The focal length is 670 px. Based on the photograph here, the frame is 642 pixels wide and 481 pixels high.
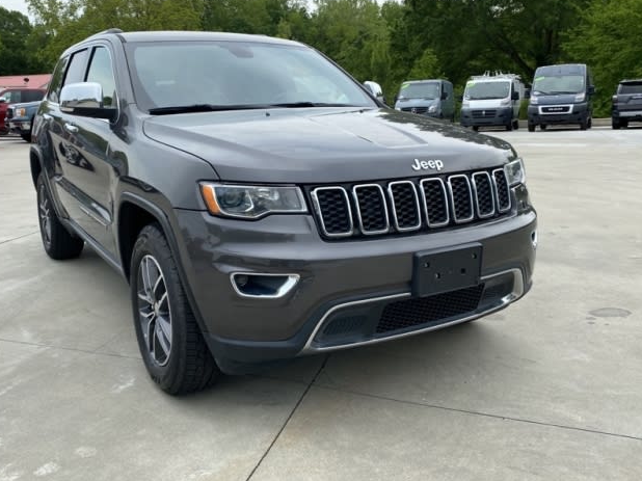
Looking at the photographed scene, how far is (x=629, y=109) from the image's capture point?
1995 centimetres

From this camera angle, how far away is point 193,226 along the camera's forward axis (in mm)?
2632

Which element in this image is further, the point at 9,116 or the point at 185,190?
the point at 9,116

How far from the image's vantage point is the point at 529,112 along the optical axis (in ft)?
68.5

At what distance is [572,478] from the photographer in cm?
245

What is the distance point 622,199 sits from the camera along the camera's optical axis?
312 inches

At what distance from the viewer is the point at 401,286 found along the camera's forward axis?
2.66 metres

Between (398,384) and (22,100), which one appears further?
(22,100)

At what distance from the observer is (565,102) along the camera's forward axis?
20.4 meters

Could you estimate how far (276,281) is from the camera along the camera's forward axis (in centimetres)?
255

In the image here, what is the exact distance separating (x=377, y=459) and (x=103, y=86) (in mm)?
2652

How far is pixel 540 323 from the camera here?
3.97m

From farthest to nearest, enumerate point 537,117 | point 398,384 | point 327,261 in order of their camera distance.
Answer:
1. point 537,117
2. point 398,384
3. point 327,261

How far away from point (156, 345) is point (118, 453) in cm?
64

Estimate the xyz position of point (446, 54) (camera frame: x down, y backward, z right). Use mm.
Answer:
(-10752, -38785, 7229)

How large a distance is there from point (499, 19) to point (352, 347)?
37.5 meters

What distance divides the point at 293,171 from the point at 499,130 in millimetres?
21504

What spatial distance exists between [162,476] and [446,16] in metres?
37.5

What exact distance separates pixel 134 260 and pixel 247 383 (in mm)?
806

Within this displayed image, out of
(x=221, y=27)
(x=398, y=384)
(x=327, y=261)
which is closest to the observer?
(x=327, y=261)

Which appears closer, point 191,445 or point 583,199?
point 191,445

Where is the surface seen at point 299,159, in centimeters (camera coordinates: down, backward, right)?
(-32, -264, -8)

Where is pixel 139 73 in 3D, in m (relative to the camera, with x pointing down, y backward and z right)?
(-0.92, -3.64, -1.00)
